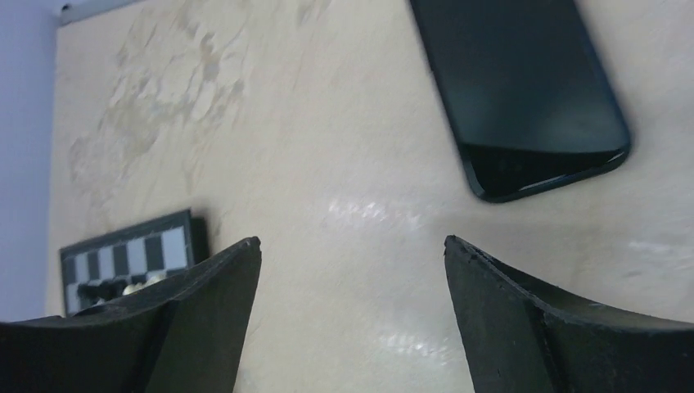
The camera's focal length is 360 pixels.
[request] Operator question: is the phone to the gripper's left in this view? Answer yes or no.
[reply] No
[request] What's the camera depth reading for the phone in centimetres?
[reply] 17.4 centimeters
